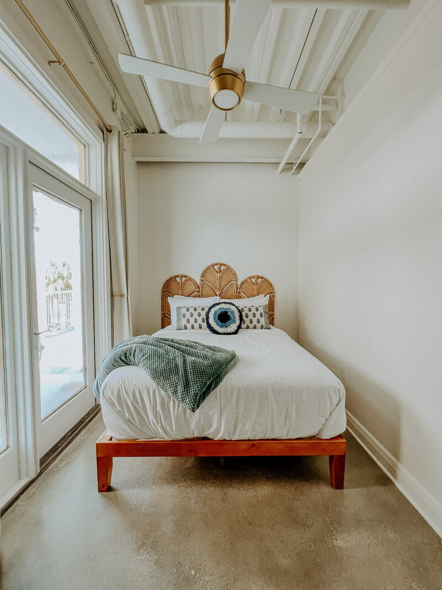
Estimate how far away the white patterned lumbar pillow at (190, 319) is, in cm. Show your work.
Edges: (176, 317), (205, 317)
True size ≈ 34.3 cm
Size in the image = 205 - 176 = 29 px
Focal length ≈ 260 px
Depth = focal length × true size / size in the image = 260 × 34.3 / 29 = 307.5 cm
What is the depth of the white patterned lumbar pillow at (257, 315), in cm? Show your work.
Edges: (242, 317), (268, 317)
True size ≈ 31.3 cm
Size in the image = 268 - 242 = 26 px
Depth = focal length × true size / size in the image = 260 × 31.3 / 26 = 313.0 cm
